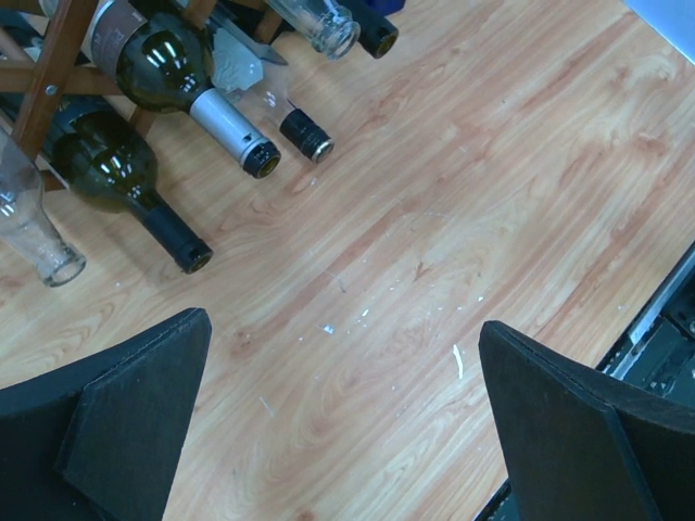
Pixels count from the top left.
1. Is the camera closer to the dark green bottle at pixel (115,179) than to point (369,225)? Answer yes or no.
Yes
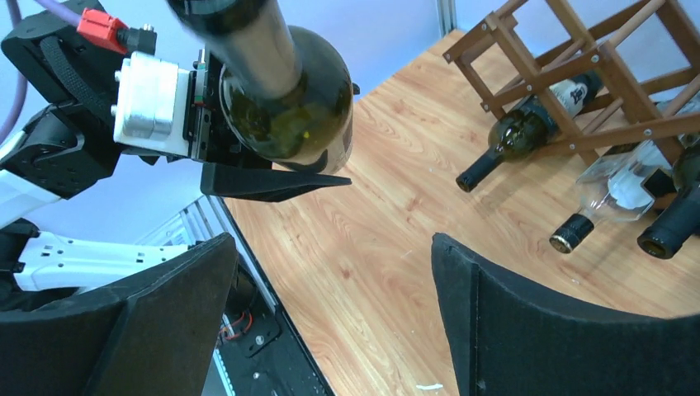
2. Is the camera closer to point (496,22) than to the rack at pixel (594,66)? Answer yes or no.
No
